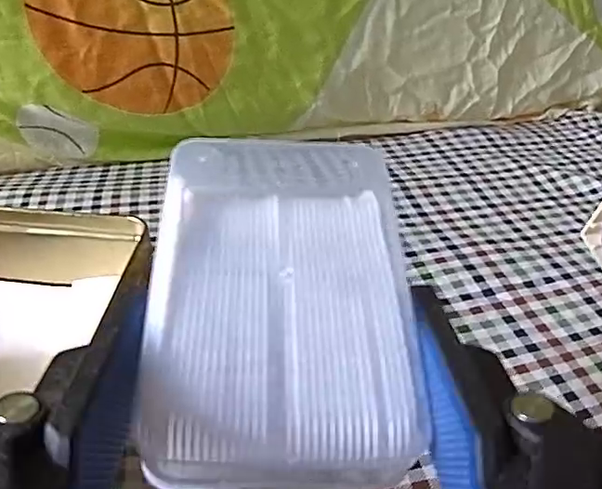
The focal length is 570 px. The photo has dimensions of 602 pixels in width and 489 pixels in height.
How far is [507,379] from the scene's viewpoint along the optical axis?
0.090 metres

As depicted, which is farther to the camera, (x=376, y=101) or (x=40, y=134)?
(x=376, y=101)

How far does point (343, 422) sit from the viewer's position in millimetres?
101

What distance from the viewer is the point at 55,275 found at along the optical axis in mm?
288

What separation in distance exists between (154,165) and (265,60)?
12.4 centimetres

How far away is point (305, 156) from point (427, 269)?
0.683 feet

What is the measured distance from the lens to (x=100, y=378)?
86 mm

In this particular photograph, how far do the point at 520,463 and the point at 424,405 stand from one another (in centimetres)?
3.1

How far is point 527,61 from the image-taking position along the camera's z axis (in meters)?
0.498

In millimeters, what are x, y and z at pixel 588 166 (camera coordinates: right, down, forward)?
(249, -59, 443)

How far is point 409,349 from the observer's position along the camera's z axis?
111mm

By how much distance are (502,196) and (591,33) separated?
25.8cm

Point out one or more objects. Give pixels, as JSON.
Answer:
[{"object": "clear box", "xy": [282, 310]}]

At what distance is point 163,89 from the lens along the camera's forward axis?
40.5 centimetres

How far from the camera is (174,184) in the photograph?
12.5 centimetres

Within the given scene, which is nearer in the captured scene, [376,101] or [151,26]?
[151,26]

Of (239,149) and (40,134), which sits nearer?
(239,149)

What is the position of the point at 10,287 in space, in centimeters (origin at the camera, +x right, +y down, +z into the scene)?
(-16.0, 2.9, 28.7)
